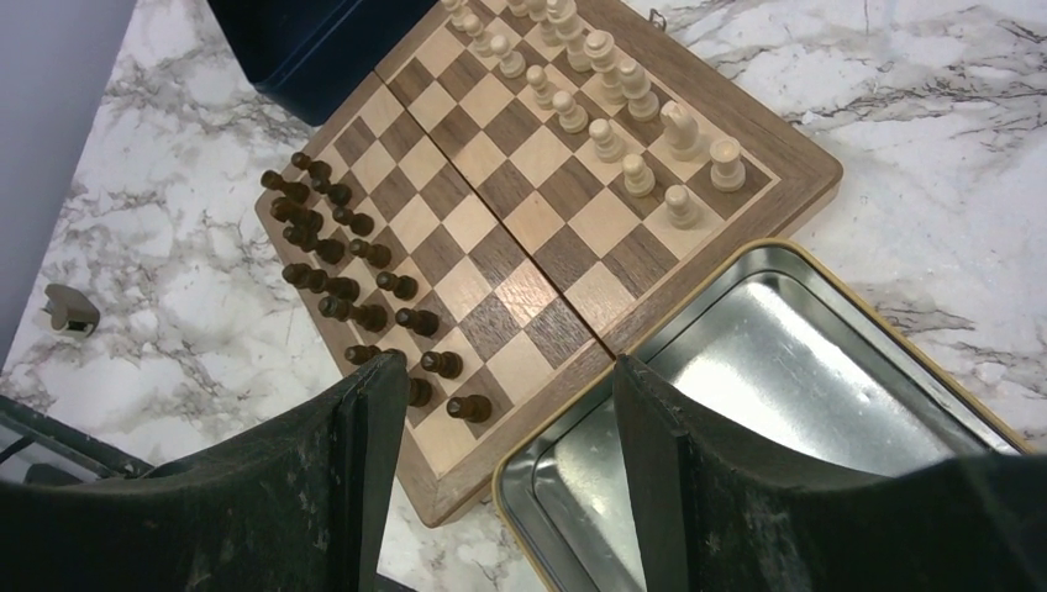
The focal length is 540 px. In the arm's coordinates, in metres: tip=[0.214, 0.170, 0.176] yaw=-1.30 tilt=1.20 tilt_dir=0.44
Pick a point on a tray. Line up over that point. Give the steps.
Tray: at (816, 375)
Going straight down, the gripper lands at: (640, 412)
Offset right in the picture ≈ 0.088 m
Offset up in the picture ≈ 0.013 m
Picture right, in the arm's axes = (cos(yaw), sin(yaw)) = (cos(-1.30), sin(-1.30)) = (0.267, -0.964)
Picture up, in the arm's axes = (-sin(yaw), cos(yaw)) = (0.964, 0.267)
Move = offset right × picture right + offset up × picture up = 0.088 × (0.267, -0.964) + 0.013 × (0.964, 0.267) = (0.036, -0.081) m
Goal = tip + move = (0.214, 0.170) + (0.036, -0.081) = (0.250, 0.089) m
Distance to move = √(0.036² + (-0.081)²) = 0.089 m
Lined up to begin with (within 0.02 m)? 0.089 ≥ 0.02, so no
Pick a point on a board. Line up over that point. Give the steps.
Board: at (551, 262)
Going straight down, the gripper lands at: (640, 412)
Offset right in the picture ≈ -0.038 m
Offset up in the picture ≈ 0.082 m
Picture right, in the arm's axes = (cos(yaw), sin(yaw)) = (cos(-1.30), sin(-1.30)) = (0.267, -0.964)
Picture up, in the arm's axes = (-sin(yaw), cos(yaw)) = (0.964, 0.267)
Move = offset right × picture right + offset up × picture up = -0.038 × (0.267, -0.964) + 0.082 × (0.964, 0.267) = (0.069, 0.059) m
Goal = tip + move = (0.214, 0.170) + (0.069, 0.059) = (0.283, 0.229) m
Distance to move = √(0.069² + 0.059²) = 0.091 m
Lined up to begin with (within 0.02 m)? 0.091 ≥ 0.02, so no
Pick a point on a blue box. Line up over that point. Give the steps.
Blue box: at (310, 43)
Going straight down, the gripper lands at: (640, 412)
Offset right in the picture ≈ -0.205 m
Offset up in the picture ≈ 0.266 m
Picture right, in the arm's axes = (cos(yaw), sin(yaw)) = (cos(-1.30), sin(-1.30)) = (0.267, -0.964)
Picture up, in the arm's axes = (-sin(yaw), cos(yaw)) = (0.964, 0.267)
Move = offset right × picture right + offset up × picture up = -0.205 × (0.267, -0.964) + 0.266 × (0.964, 0.267) = (0.202, 0.269) m
Goal = tip + move = (0.214, 0.170) + (0.202, 0.269) = (0.416, 0.439) m
Distance to move = √(0.202² + 0.269²) = 0.336 m
Lined up to begin with (within 0.02 m)? 0.336 ≥ 0.02, so no
